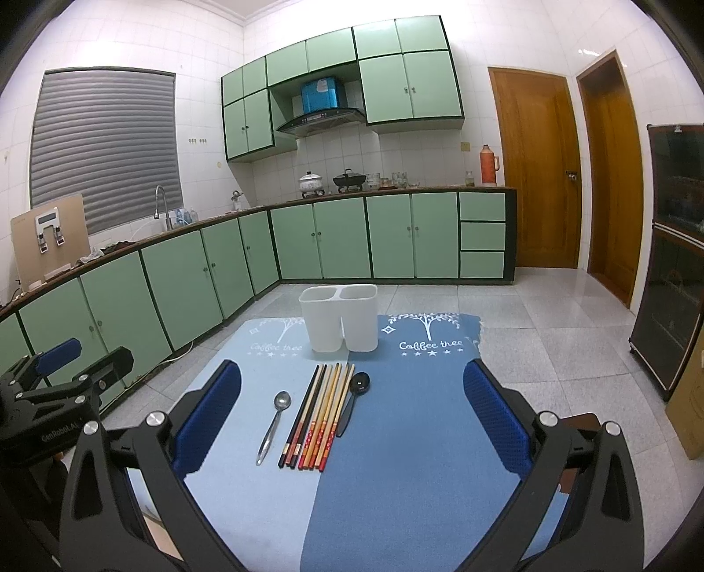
From the metal spoon at 282,400 to the black spoon at 360,380 it is 14 centimeters.
In reality, the white twin-cup holder is 14 centimeters wide.
Between the black spoon at 360,380 and the white twin-cup holder, the one that comes first in depth is the black spoon.
